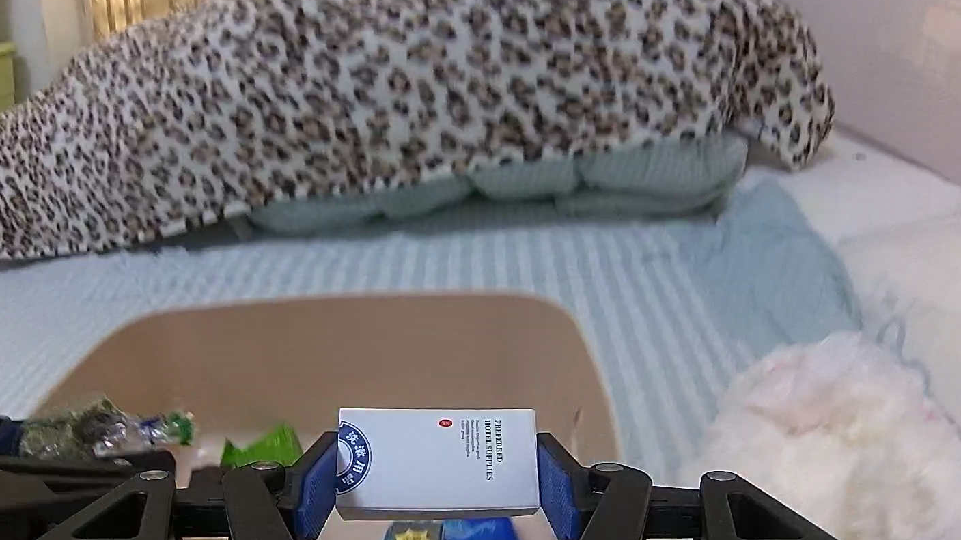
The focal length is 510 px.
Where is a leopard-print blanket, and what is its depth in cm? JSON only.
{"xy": [341, 72], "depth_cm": 51.6}
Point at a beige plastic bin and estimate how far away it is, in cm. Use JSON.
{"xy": [246, 367], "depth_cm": 32.0}
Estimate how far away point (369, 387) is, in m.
0.318
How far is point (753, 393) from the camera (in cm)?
24.2
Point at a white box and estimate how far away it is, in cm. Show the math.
Position in the image: (406, 463)
Edge pixels: (438, 409), (438, 519)
Size in pixels = 519 - 409 = 110 px
Real size: about 2.9 cm
Distance = focal length * real size / size in pixels = 510 * 2.9 / 110 = 13.4 cm
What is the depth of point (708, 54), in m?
0.471
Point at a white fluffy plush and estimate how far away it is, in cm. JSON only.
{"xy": [830, 426], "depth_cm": 19.2}
